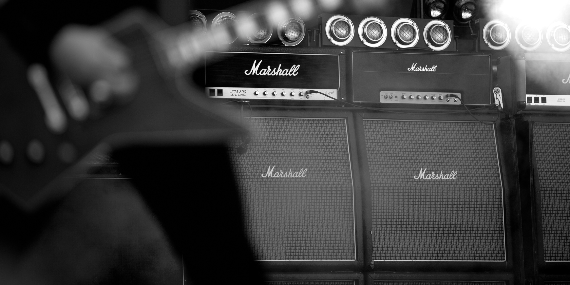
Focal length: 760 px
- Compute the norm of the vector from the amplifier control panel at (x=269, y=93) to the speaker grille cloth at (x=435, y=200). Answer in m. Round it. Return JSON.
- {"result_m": 1.0}
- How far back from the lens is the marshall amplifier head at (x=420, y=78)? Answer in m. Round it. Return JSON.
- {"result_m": 3.9}
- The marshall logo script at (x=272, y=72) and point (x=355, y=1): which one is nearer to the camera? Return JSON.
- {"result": "marshall logo script at (x=272, y=72)"}
